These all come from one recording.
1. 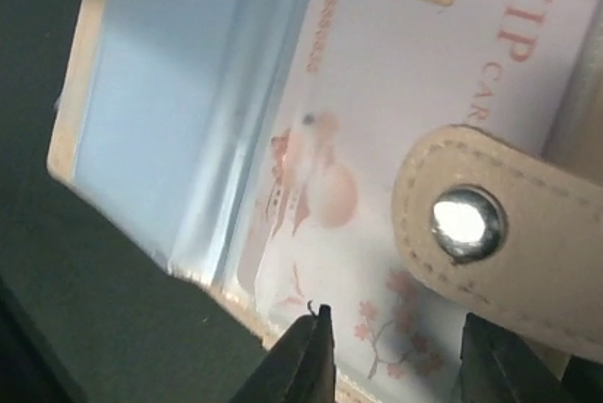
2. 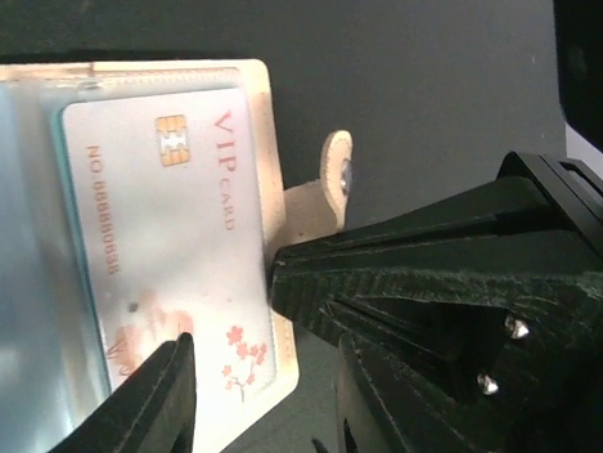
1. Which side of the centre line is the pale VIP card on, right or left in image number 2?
left
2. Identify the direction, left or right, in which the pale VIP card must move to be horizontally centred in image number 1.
left
